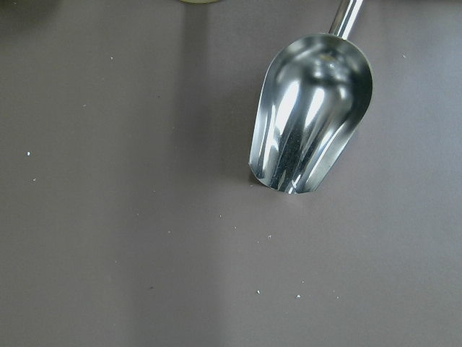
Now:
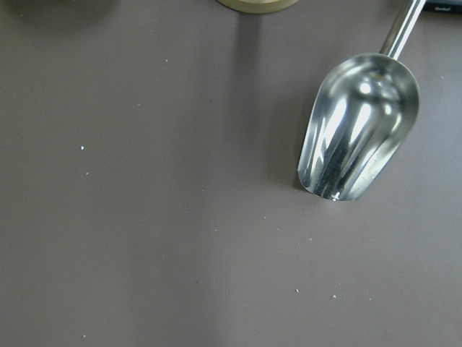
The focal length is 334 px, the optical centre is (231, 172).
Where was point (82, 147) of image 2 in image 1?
[28, 153]
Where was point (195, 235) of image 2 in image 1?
[148, 238]
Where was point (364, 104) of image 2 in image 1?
[318, 88]
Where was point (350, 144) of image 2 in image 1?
[304, 132]
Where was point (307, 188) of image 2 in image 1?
[262, 181]
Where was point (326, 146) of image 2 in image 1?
[280, 135]
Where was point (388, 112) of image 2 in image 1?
[343, 95]
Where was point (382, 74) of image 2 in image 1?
[334, 55]
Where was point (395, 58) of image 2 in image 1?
[344, 37]
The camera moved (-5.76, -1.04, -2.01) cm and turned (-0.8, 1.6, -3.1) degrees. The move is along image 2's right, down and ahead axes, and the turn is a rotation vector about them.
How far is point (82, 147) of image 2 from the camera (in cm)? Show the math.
Same point in image 1: (28, 153)
Lens distortion: small
With the camera's turn undone = (28, 153) rotated by (0.8, -1.6, 3.1) degrees = (16, 137)
Shift in x = 16 − 82 = -66 px
Pixels from centre = 16 − 231 = -215 px
Depth = (focal length × move right − pixels from centre × move ahead) / shift = (334 × (-5.76) − (-215) × (-2.01)) / (-66) = (-1923.84 − 432.15) / (-66) = -2355.99 / (-66) = 35.7 cm
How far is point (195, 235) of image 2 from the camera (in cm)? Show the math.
Same point in image 1: (148, 238)
Lens distortion: small
With the camera's turn undone = (148, 238) rotated by (0.8, -1.6, 3.1) degrees = (135, 229)
Shift in x = 135 − 195 = -60 px
Pixels from centre = 135 − 231 = -96 px
Depth = (focal length × move right − pixels from centre × move ahead) / shift = (334 × (-5.76) − (-96) × (-2.01)) / (-60) = (-1923.84 − 192.96) / (-60) = -2116.8 / (-60) = 35.3 cm
